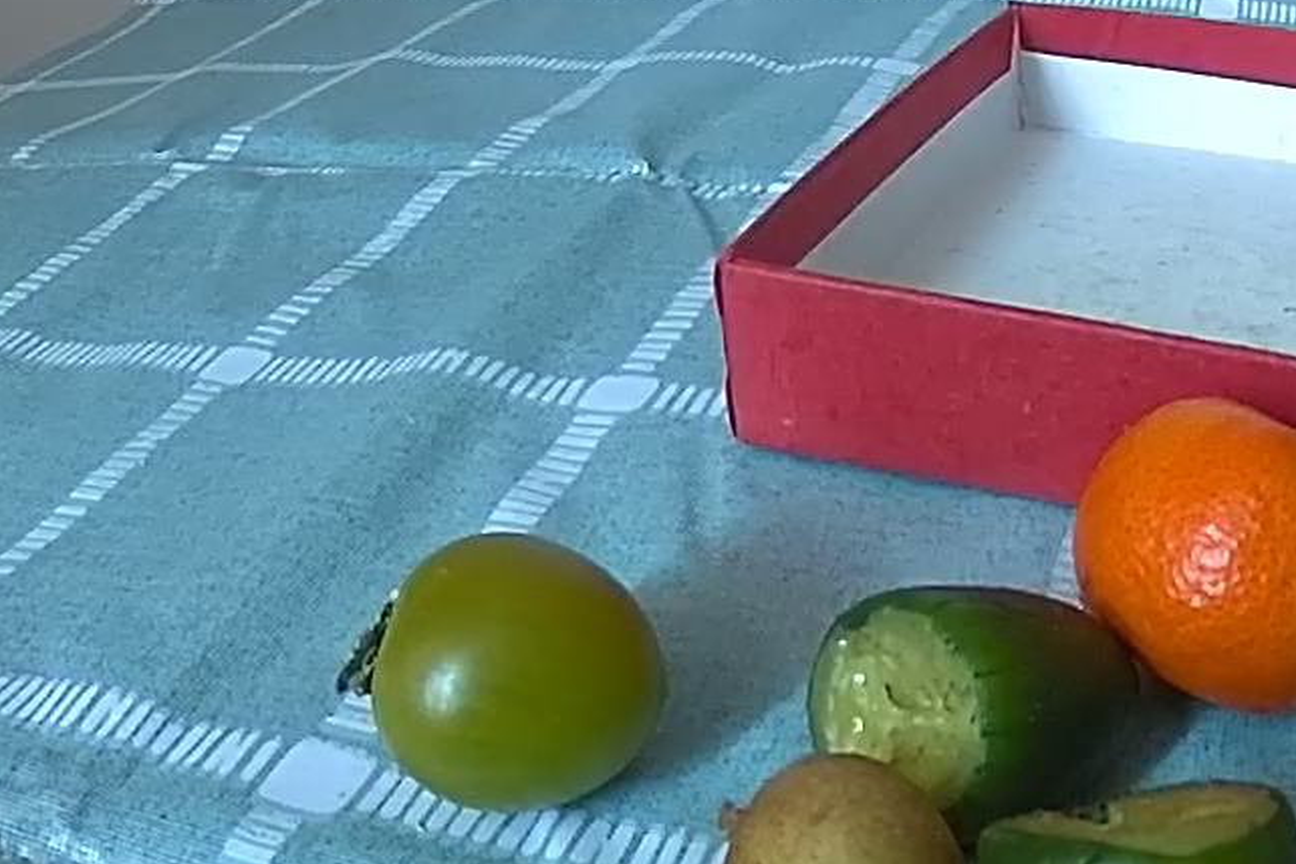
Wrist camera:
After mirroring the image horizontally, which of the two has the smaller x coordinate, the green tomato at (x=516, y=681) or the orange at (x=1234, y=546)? The orange
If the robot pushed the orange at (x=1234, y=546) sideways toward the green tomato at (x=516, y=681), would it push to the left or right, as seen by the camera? Left
